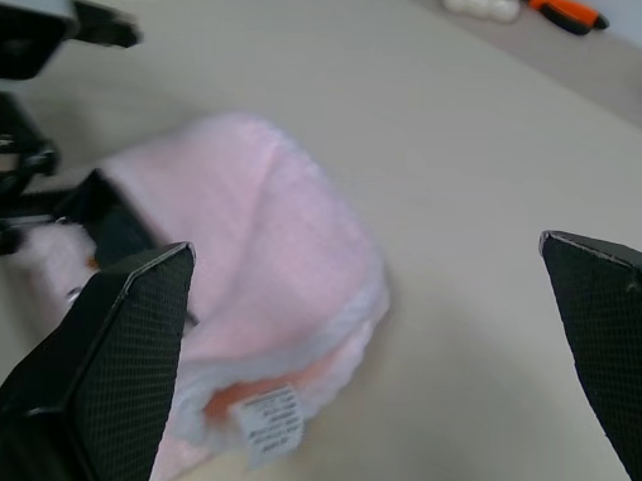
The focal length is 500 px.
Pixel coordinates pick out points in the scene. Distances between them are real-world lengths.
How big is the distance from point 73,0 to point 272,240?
11.7 centimetres

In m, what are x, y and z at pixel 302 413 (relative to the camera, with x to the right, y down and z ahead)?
(-0.006, 0.062, 0.181)

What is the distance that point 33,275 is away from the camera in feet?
0.693

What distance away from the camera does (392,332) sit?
0.728 ft

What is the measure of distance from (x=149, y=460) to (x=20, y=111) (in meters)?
0.144

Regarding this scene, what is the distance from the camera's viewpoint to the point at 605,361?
0.262ft

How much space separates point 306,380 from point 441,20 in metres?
0.462

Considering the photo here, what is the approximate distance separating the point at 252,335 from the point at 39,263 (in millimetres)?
92

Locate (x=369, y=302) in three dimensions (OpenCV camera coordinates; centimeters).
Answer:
(2.1, 2.6, 21.0)

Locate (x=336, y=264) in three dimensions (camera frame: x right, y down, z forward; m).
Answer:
(0.007, 0.010, 0.217)

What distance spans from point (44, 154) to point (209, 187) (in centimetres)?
7.7

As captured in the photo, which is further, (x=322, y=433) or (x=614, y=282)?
(x=322, y=433)

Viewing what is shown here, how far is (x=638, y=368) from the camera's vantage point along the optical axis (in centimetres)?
7.2

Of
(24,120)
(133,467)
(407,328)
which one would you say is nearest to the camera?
(133,467)

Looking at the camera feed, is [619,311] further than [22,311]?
No

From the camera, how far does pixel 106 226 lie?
7.57 inches

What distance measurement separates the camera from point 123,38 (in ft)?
0.639

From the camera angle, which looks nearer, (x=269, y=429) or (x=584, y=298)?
(x=584, y=298)

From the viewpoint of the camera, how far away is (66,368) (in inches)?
2.39

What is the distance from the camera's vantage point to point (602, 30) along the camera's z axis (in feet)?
1.927

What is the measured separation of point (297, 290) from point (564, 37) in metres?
0.514

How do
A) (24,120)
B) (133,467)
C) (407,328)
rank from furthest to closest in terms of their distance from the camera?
(407,328)
(24,120)
(133,467)

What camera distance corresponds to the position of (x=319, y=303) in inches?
8.13
